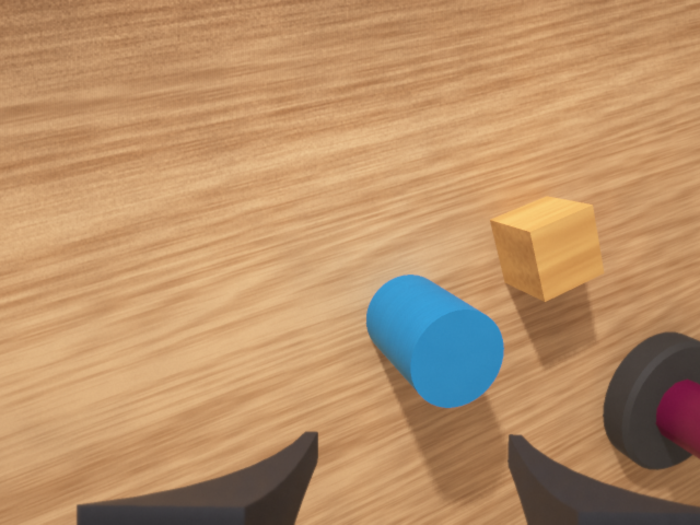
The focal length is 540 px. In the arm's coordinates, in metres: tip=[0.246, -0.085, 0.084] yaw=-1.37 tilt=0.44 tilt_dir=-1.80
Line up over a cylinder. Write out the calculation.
Cylinder: pixel (435, 340)
Spot straight below the gripper: (315, 312)
Gap right in the image: about 0.035 m
Gap up in the image: about 0.003 m
Image right, in the arm's axes = (cos(yaw), sin(yaw)) = (cos(-1.37), sin(-1.37)) = (0.199, -0.980)
Image up, in the arm's axes = (-sin(yaw), cos(yaw)) = (0.980, 0.199)
Move = gap right * image right + gap up * image up = 0.035 * (0.199, -0.980) + 0.003 * (0.980, 0.199) = (0.010, -0.034) m
Target = tip + move = (0.246, -0.085) + (0.010, -0.034) = (0.256, -0.119) m
Length of the move = sqrt(0.010^2 + (-0.034)^2) = 0.035 m
Lined up already (within 0.02 m)? 0.035 >= 0.02, so no
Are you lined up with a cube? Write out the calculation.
Cube: pixel (548, 246)
Spot straight below the gripper: (315, 312)
Gap right in the image: about 0.103 m
Gap up in the image: about 0.033 m
Image right, in the arm's axes = (cos(yaw), sin(yaw)) = (cos(-1.37), sin(-1.37)) = (0.199, -0.980)
Image up, in the arm's axes = (-sin(yaw), cos(yaw)) = (0.980, 0.199)
Move = gap right * image right + gap up * image up = 0.103 * (0.199, -0.980) + 0.033 * (0.980, 0.199) = (0.053, -0.094) m
Target = tip + move = (0.246, -0.085) + (0.053, -0.094) = (0.299, -0.179) m
Length of the move = sqrt(0.053^2 + (-0.094)^2) = 0.108 m
Lined up (within 0.02 m)? 0.108 >= 0.02, so no
